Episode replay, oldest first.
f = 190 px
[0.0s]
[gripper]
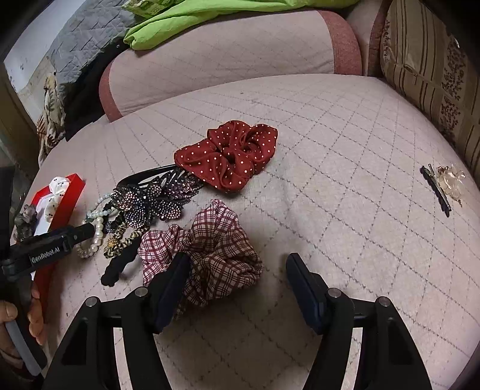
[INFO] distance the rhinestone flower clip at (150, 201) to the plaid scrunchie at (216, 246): 7.1 centimeters
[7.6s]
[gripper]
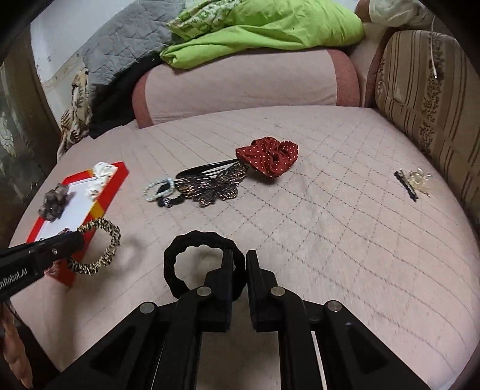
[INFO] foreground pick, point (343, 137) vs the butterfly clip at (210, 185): the butterfly clip at (210, 185)
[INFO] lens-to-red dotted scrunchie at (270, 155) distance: 23.4 centimeters
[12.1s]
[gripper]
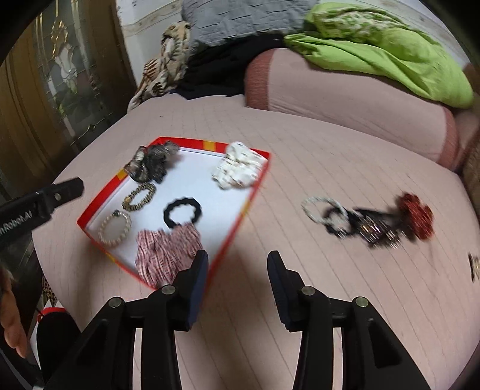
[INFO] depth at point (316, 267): 20.4 centimeters
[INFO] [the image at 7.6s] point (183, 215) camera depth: 24.1 centimeters
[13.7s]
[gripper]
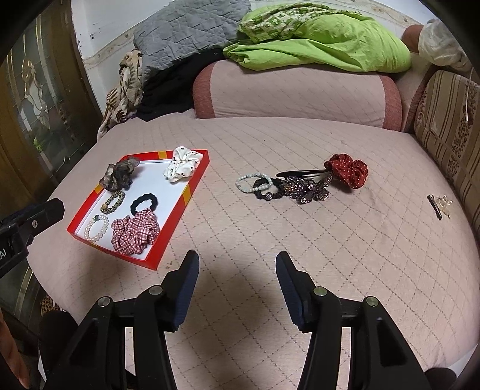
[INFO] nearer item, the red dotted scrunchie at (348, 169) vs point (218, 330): point (218, 330)
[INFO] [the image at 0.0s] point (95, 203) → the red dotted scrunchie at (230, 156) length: 22.2 centimeters
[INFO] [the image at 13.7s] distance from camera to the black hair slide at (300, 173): 28.1 centimeters
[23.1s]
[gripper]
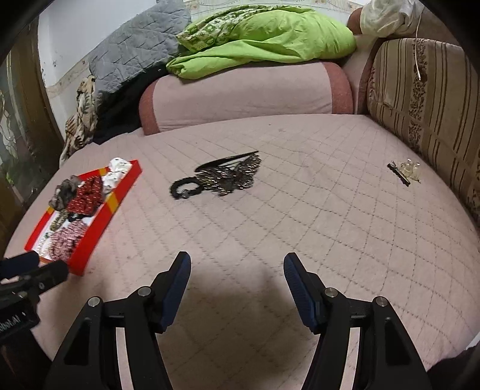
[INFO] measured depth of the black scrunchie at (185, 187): 29.7 centimeters
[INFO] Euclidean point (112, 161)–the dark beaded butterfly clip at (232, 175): 27.2 centimeters
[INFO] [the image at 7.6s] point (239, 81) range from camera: 45.5 centimeters
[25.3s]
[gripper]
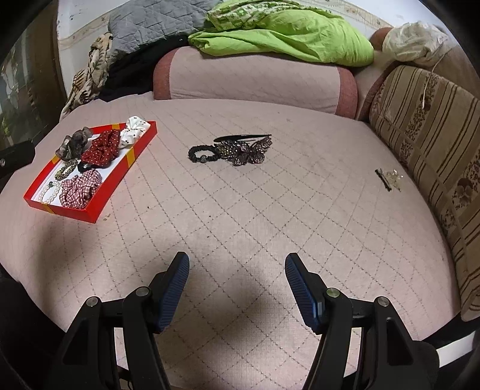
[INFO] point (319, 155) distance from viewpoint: 34.1 centimeters
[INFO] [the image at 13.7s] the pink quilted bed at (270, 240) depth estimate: 25.2 centimeters
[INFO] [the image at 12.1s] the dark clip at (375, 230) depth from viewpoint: 19.6 centimeters
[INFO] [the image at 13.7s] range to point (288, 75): 47.2 centimeters
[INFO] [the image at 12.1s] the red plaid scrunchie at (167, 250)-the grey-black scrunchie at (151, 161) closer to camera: the red plaid scrunchie
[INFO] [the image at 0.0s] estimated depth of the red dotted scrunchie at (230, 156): 14.2 centimeters
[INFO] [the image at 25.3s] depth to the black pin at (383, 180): 30.4 centimeters
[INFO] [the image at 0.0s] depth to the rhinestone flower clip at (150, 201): 14.6 centimeters
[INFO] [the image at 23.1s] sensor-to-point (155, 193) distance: 29.8 centimeters
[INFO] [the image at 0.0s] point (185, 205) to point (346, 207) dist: 14.6 centimeters
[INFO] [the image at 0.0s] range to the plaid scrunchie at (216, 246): 12.5 centimeters
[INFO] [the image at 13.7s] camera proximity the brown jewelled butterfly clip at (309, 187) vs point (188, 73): the brown jewelled butterfly clip at (309, 187)
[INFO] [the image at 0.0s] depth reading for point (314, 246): 12.4 centimeters
